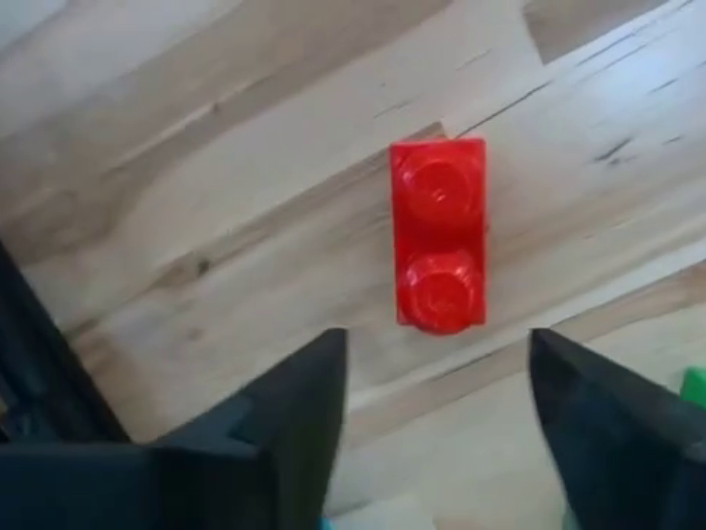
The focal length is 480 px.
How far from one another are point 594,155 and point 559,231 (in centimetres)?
3.0

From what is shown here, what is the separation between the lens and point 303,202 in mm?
185

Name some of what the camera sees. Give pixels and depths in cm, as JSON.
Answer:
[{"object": "red two-stud block", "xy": [439, 233], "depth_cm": 14.0}]

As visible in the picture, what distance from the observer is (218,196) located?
0.626 ft

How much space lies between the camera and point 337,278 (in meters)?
0.190

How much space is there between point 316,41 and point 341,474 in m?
0.176

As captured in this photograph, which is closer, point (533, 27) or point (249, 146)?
point (533, 27)

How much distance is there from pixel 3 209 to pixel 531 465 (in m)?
0.243

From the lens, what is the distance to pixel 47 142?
19.9cm

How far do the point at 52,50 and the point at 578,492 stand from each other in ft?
0.731

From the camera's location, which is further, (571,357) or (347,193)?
(347,193)

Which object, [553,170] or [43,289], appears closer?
[553,170]

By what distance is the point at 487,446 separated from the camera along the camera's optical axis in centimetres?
19.4

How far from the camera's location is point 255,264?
19.5 centimetres

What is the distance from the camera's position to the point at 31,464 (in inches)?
1.45

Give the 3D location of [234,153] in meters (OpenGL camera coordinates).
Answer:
(-0.044, 0.042, -0.186)

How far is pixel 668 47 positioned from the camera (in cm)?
15.0

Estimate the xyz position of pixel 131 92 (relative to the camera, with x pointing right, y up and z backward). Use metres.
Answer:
(-0.083, 0.065, -0.188)
